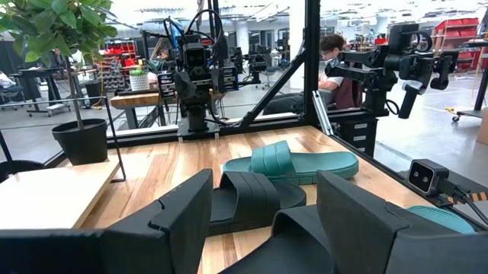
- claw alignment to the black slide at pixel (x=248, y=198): left by 0.7 cm, down by 14.8 cm
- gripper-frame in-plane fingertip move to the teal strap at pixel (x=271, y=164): right by 3.8 cm, down by 14.5 cm
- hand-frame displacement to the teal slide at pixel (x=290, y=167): right by 7.2 cm, down by 15.0 cm, forward by 31.6 cm
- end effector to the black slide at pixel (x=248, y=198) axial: 21.3 cm
